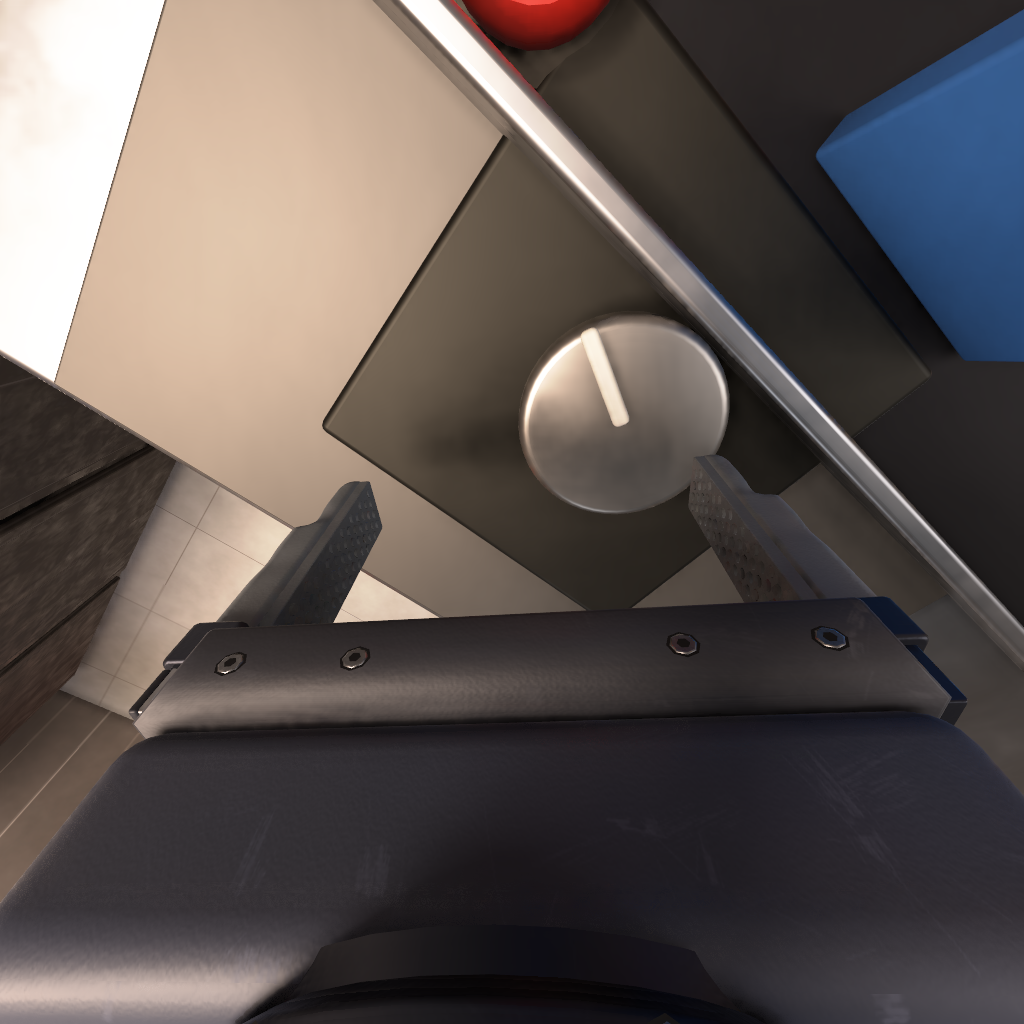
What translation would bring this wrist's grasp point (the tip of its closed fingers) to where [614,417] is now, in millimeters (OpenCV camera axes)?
(29, -26, -4)

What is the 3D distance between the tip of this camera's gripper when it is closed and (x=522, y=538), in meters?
0.07

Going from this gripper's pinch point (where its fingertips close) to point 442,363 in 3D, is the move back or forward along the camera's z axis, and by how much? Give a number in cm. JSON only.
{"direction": "forward", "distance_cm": 2.1}

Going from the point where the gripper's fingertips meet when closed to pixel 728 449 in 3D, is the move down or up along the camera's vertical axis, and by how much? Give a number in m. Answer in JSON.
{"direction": "up", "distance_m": 0.020}

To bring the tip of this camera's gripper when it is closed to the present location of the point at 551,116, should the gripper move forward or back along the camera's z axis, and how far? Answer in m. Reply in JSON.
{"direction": "back", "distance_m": 0.041}

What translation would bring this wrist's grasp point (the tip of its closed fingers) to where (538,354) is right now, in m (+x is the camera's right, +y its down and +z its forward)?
(0.004, -0.055, 0.018)

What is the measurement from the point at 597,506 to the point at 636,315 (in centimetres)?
7.1

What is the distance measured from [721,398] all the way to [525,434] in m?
0.07

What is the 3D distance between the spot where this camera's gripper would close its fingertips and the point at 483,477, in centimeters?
5.1

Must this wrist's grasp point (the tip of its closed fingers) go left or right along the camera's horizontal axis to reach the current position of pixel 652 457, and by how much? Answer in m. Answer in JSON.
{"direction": "right", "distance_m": 0.046}

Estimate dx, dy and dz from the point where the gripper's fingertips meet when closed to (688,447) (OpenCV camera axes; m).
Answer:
(0.059, -0.017, 0.006)

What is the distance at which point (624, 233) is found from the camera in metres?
0.14

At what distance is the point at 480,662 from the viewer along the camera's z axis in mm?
69

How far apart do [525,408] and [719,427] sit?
7.0cm

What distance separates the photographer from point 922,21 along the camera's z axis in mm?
133

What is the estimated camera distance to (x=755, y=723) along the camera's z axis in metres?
0.06

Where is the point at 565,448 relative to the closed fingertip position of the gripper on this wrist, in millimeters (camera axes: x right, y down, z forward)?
(14, -17, 8)

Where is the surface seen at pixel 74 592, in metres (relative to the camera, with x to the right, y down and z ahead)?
(-1.055, 0.194, 1.112)

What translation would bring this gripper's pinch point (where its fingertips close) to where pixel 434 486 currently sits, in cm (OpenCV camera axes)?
(-4.2, -0.5, 4.9)

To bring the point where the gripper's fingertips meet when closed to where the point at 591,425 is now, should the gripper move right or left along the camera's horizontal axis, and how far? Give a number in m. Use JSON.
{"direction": "right", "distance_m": 0.023}
